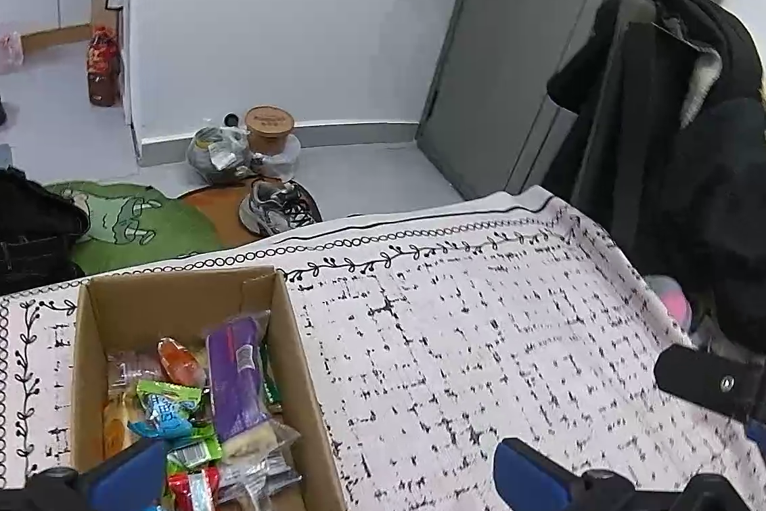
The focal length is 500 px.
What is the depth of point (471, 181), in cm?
142.4
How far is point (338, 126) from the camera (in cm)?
147.6
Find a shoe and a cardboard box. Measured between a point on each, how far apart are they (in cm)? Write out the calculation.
Shoe: at (273, 208), depth ≈ 110.1 cm
Cardboard box: at (130, 312), depth ≈ 36.4 cm
Gap in the image plane ≈ 24.8 cm
Depth gap = 110.1 − 36.4 = 73.7 cm
Straight-line distance = √(gap in the image plane² + depth gap²) = √(24.8² + 73.7²) = 77.8 cm
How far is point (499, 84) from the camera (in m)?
1.214
